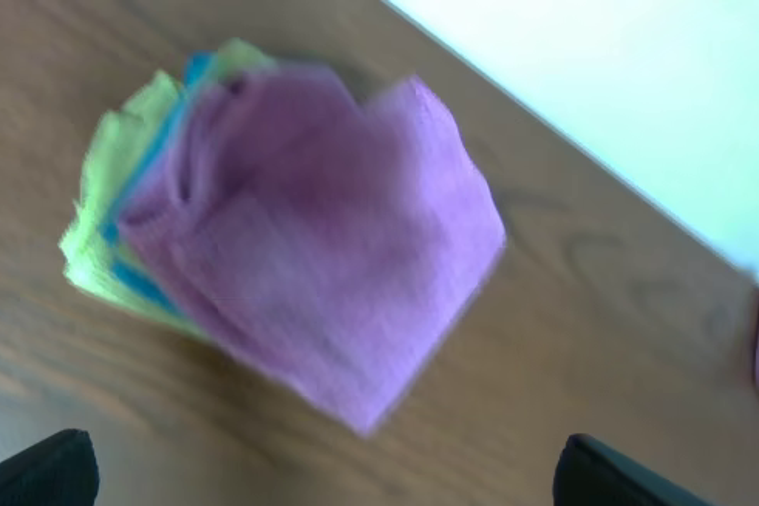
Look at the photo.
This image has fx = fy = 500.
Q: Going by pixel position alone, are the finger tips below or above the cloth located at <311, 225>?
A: below
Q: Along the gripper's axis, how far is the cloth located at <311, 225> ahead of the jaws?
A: 13 centimeters
